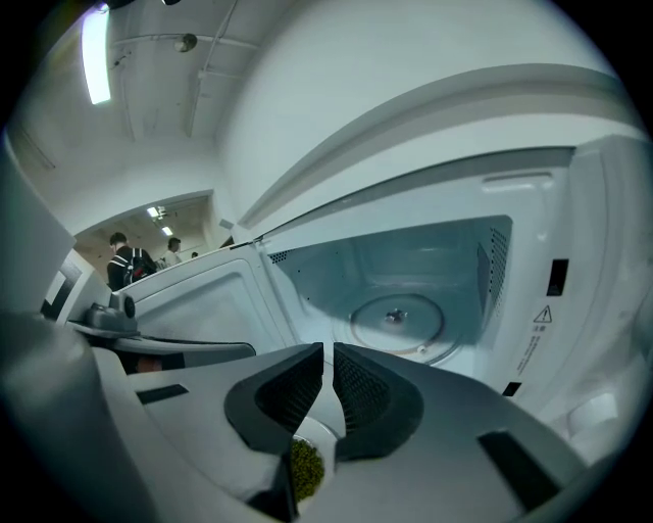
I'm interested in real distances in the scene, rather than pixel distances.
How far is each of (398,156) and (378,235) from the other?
0.331m

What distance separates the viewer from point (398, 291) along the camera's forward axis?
35.6 centimetres

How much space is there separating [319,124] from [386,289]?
3.247 feet

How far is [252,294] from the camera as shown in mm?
238

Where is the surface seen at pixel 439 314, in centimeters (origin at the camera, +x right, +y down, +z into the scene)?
(20.4, 9.0, 23.6)

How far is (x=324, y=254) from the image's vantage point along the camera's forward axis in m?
0.372

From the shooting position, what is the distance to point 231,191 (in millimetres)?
1948

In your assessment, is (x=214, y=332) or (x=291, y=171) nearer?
(x=214, y=332)

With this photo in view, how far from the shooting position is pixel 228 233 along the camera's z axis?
8.630ft

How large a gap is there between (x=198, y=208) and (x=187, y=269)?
14.508 feet

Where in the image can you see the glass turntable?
[396, 319]

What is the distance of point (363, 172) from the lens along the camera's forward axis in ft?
0.304

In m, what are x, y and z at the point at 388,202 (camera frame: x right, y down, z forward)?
(0.041, -0.041, 0.094)

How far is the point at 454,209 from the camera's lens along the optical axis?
69 mm

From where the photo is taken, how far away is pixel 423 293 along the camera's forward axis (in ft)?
1.017

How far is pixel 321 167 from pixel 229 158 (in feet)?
5.334

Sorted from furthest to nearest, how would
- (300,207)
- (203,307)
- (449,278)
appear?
1. (449,278)
2. (203,307)
3. (300,207)
